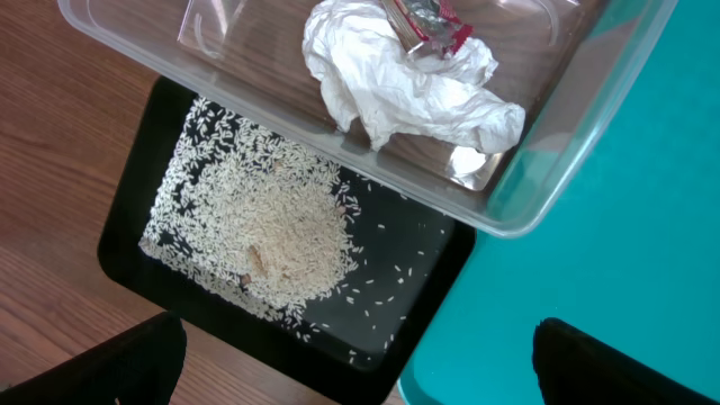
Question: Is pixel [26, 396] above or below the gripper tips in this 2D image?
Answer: below

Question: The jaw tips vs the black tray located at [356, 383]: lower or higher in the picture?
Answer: higher

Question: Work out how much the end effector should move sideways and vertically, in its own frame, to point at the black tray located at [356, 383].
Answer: left 5 mm, then down 211 mm

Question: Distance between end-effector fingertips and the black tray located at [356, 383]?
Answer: 257 mm

